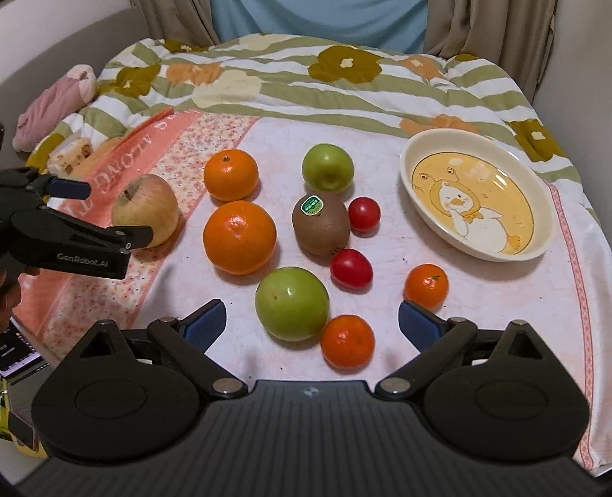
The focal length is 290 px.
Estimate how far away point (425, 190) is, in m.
0.29
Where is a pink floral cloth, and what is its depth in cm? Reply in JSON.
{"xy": [478, 306], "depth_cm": 22.0}
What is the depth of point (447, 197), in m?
0.29
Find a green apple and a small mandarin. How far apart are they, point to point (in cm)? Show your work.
Green apple: pixel (293, 303), depth ≈ 18.5 cm
Small mandarin: pixel (347, 341), depth ≈ 18.1 cm
Offset in the image plane ≈ 4.5 cm
Depth offset = 18.5 - 18.1 = 0.4 cm
Distance = sqrt(offset in the image plane^2 + depth offset^2) = sqrt(4.5^2 + 0.4^2) = 4.5 cm
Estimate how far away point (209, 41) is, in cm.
121.8
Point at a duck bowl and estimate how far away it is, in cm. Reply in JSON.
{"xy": [417, 153], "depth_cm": 31.3}
